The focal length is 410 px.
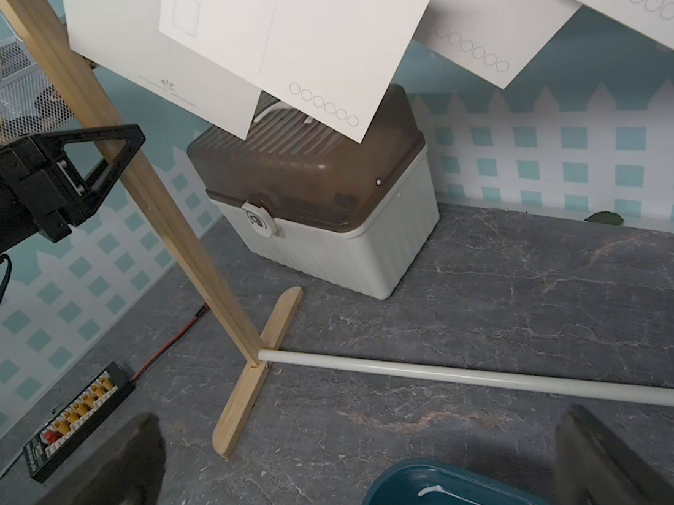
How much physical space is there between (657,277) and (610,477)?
1.546 ft

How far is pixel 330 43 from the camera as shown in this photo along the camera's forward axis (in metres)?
0.24

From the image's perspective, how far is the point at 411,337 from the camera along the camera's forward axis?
20.16 inches

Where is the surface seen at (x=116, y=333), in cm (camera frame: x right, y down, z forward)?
(-38.1, 12.7, 74.6)

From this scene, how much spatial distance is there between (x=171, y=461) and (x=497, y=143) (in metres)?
0.57

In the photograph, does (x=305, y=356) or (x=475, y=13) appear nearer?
(x=475, y=13)

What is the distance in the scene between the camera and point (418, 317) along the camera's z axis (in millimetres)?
526

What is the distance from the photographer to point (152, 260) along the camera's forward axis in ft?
2.91

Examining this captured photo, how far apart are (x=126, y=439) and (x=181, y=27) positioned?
0.808 feet

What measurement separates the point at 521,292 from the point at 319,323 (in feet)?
0.88

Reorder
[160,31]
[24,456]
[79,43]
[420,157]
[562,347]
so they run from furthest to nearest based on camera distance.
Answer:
1. [24,456]
2. [420,157]
3. [562,347]
4. [79,43]
5. [160,31]

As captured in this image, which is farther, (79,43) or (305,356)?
(305,356)

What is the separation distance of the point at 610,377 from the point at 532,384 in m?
0.07

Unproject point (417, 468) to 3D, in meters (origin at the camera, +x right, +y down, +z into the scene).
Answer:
(0.068, 0.165, 0.355)

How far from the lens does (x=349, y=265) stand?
0.53 meters

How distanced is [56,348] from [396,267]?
64.7 cm

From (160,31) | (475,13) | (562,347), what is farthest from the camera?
(562,347)

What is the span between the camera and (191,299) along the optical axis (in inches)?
28.91

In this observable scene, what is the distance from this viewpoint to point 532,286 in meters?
0.49

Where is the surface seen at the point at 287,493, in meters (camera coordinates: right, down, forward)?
(-0.049, 0.226, 0.445)

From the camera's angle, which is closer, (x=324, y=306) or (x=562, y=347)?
(x=562, y=347)

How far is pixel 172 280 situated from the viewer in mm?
798

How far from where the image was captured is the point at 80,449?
590mm
